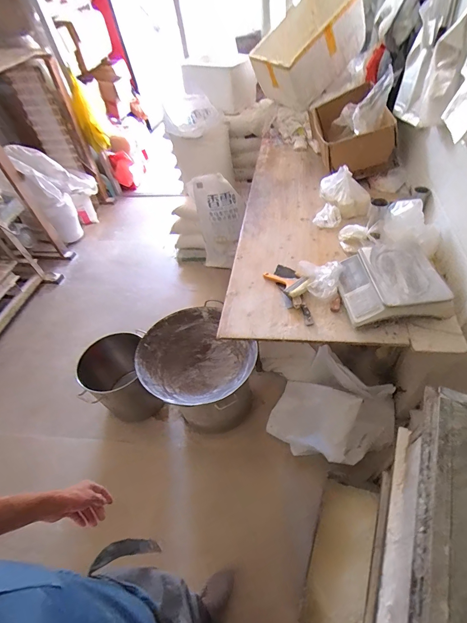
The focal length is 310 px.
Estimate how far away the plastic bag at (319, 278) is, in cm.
116.4
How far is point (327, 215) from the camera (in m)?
1.417
